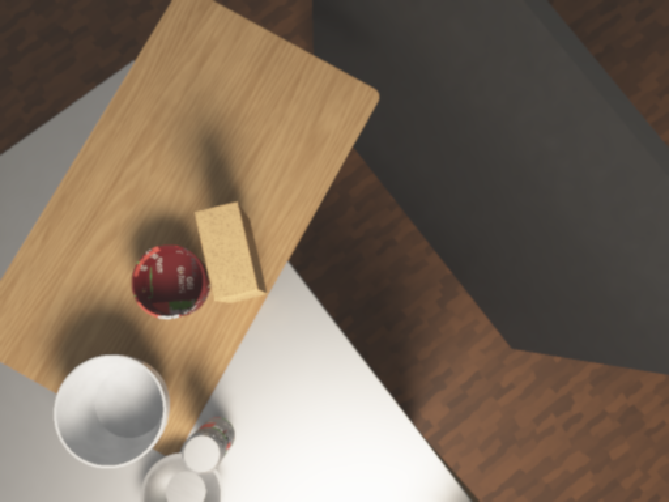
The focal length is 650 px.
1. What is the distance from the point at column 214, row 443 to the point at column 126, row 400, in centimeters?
20.5 cm
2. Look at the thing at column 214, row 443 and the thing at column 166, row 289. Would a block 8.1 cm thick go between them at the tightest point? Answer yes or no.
yes
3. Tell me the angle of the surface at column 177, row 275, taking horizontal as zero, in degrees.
0°
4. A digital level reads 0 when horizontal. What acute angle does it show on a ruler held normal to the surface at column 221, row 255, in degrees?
90°
